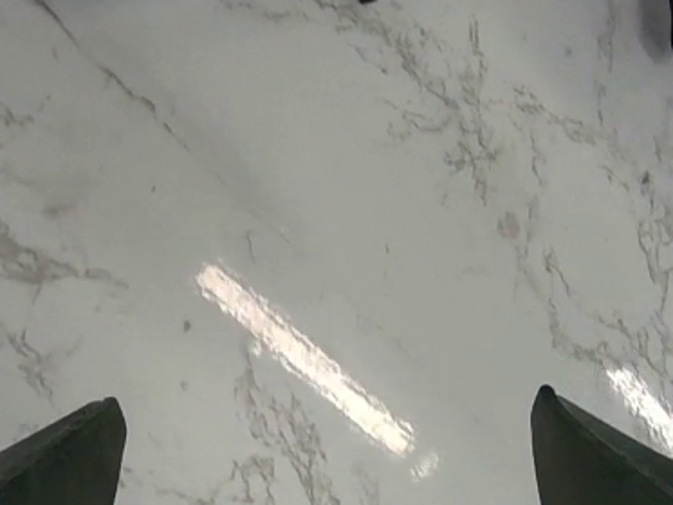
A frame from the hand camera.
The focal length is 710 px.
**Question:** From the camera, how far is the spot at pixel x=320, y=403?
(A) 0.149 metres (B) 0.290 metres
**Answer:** B

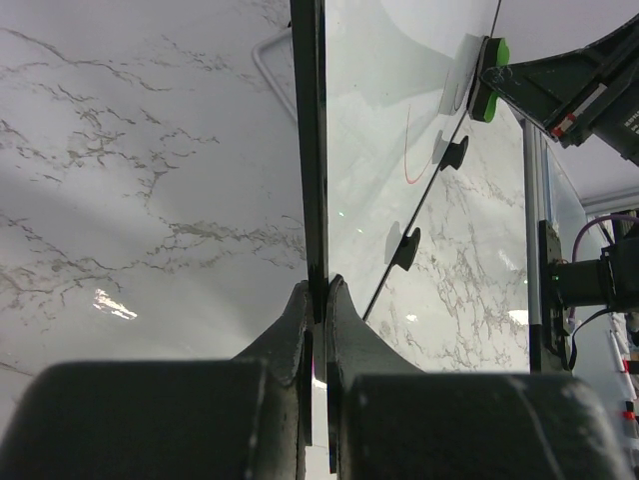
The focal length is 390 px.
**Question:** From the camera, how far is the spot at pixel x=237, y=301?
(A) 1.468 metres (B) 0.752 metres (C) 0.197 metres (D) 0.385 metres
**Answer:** C

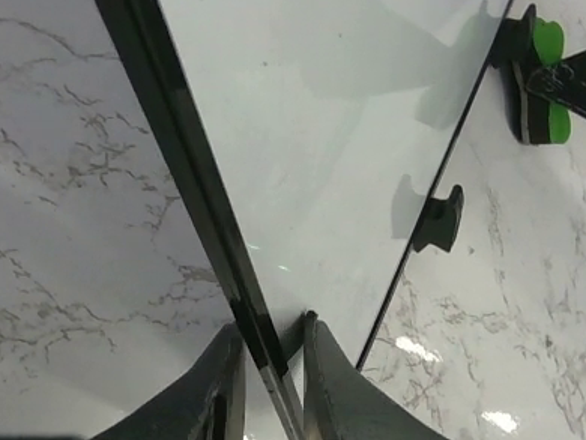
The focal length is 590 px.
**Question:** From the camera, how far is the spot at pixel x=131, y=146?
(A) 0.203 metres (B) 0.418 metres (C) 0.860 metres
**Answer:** A

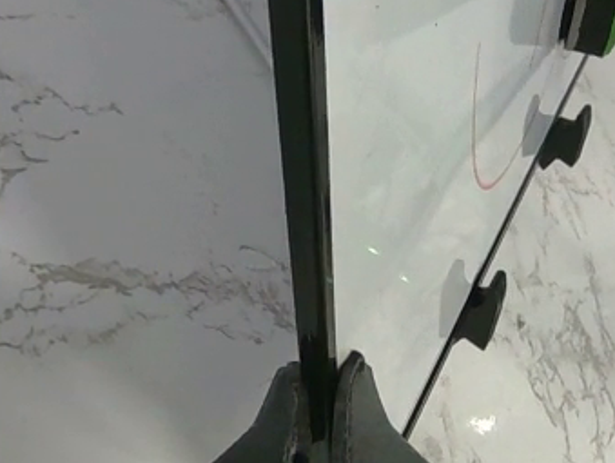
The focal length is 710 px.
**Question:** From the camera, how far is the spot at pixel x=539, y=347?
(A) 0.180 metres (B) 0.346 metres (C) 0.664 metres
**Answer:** B

